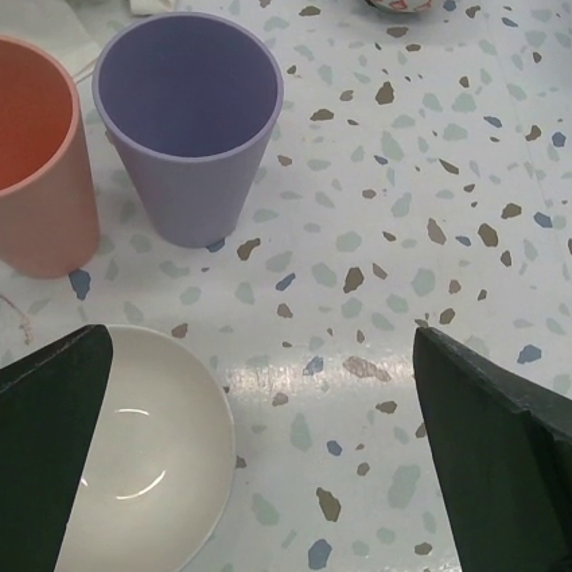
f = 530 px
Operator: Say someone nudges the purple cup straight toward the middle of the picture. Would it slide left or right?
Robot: Right
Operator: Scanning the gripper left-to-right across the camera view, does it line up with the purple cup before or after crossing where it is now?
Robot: Before
